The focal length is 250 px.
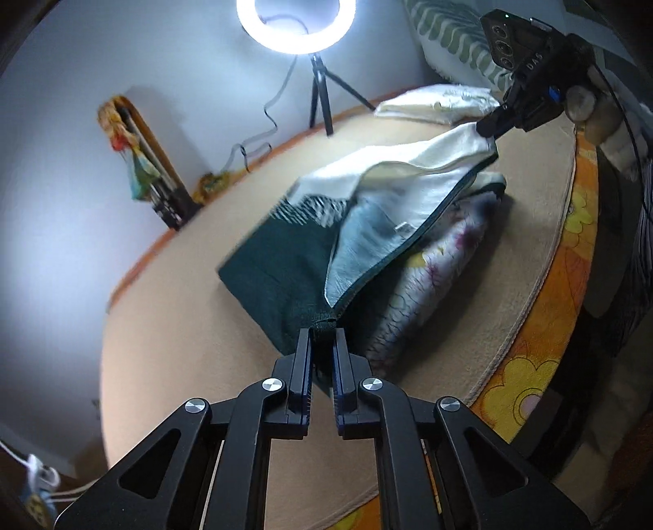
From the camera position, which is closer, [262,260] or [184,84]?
[262,260]

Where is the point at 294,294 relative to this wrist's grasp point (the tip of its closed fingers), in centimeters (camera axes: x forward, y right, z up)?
(6.1, -2.1, 1.5)

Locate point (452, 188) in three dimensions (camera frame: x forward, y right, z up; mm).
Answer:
(170, 102, 62)

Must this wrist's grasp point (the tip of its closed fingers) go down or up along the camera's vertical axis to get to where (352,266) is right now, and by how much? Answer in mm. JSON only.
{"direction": "up", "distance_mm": 36}

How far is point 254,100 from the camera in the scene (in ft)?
1.444

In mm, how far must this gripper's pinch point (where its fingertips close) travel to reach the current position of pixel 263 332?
73

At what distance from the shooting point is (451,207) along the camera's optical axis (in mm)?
182

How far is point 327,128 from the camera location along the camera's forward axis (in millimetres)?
448

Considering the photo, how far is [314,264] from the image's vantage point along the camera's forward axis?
201 mm

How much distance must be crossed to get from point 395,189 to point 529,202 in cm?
14.7

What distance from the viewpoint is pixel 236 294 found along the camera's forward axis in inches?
8.75

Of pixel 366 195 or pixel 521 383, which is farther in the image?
pixel 366 195

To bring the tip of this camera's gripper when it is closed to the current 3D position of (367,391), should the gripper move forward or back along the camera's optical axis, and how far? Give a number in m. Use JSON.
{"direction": "back", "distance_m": 0.058}

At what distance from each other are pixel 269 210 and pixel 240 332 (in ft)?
0.572

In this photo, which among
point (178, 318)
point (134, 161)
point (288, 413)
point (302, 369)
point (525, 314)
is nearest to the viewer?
point (288, 413)

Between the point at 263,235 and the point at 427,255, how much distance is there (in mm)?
164

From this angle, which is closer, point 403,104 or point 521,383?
point 521,383

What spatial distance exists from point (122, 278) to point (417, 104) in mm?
690

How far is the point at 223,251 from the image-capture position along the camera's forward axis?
307 millimetres

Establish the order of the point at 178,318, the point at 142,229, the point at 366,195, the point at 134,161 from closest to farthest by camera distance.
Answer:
the point at 366,195 → the point at 178,318 → the point at 134,161 → the point at 142,229

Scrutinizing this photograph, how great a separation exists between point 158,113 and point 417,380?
55.5cm

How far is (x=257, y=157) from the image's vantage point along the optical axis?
20.19 inches

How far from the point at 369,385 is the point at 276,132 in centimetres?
57.0

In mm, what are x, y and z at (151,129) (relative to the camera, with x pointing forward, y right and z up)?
(342, -323, 264)

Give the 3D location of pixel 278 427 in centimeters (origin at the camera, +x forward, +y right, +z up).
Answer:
(6.3, -1.3, -4.7)

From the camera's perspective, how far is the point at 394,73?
59.9cm

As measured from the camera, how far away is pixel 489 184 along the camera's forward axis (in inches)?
7.13
